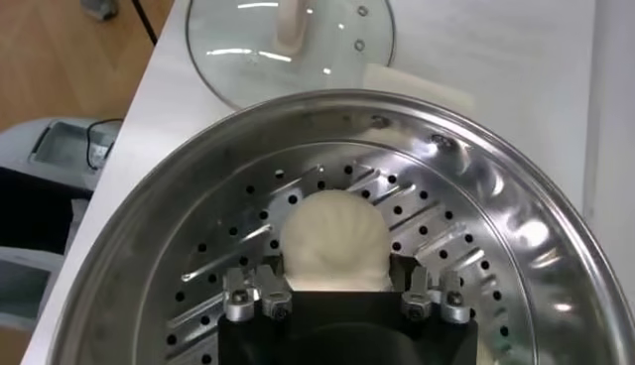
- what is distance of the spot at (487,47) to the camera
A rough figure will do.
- 46 cm
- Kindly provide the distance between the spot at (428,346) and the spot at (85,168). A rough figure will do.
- 110 cm
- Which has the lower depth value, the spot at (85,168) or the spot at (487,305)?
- the spot at (487,305)
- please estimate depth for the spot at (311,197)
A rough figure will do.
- 24 cm
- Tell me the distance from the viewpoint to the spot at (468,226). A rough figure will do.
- 24 cm
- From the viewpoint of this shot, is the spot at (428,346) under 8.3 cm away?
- no
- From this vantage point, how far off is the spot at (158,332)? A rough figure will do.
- 22 cm
